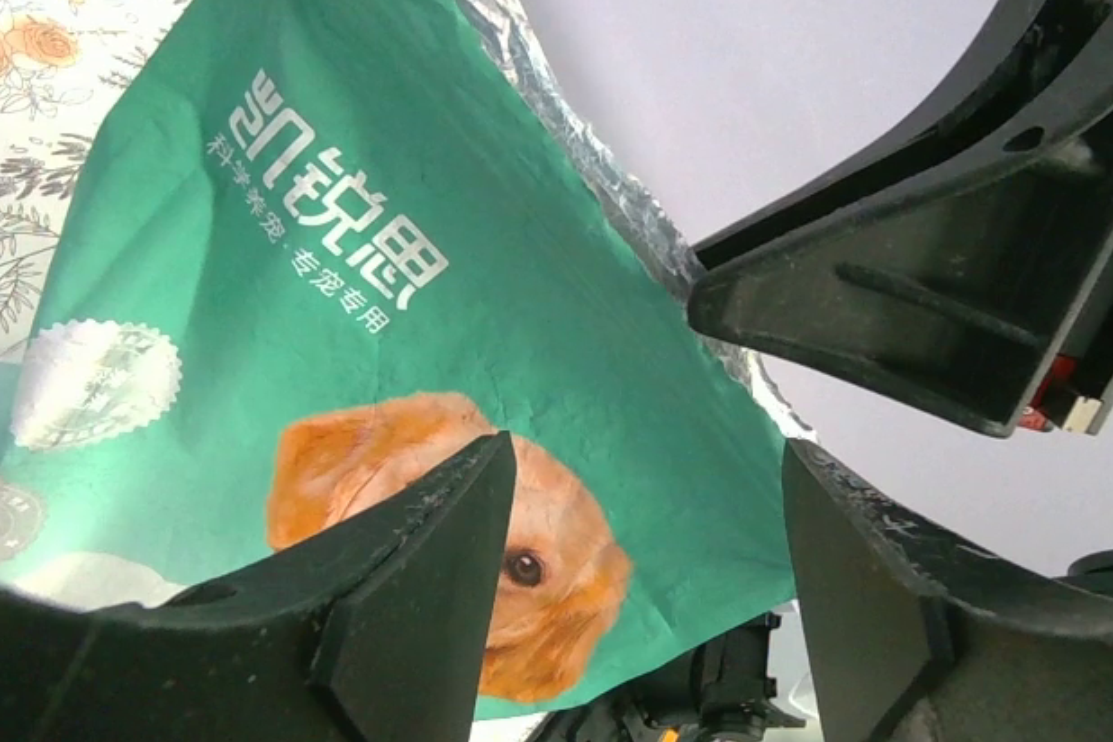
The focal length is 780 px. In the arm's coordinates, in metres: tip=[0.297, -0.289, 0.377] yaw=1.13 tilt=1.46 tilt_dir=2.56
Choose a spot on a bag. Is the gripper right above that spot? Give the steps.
Bag: at (352, 290)
Spot straight below the gripper: (31, 643)
Gap right in the picture ≈ -0.030 m (as if seen from straight overhead; perspective puts the point's pixel right of the landing spot)
Gap up in the picture ≈ 0.051 m
Picture right, in the arm's axes = (cos(yaw), sin(yaw)) = (cos(1.13), sin(1.13)) = (0.427, 0.904)
Picture up, in the arm's axes = (-sin(yaw), cos(yaw)) = (-0.904, 0.427)
Move = gap right * picture right + gap up * picture up = -0.030 * (0.427, 0.904) + 0.051 * (-0.904, 0.427) = (-0.059, -0.005) m
Goal = tip + move = (0.297, -0.289) + (-0.059, -0.005) = (0.238, -0.294) m
Distance to move = sqrt((-0.059)^2 + (-0.005)^2) = 0.059 m
Lined up (within 0.02 m)? 0.059 >= 0.02, so no
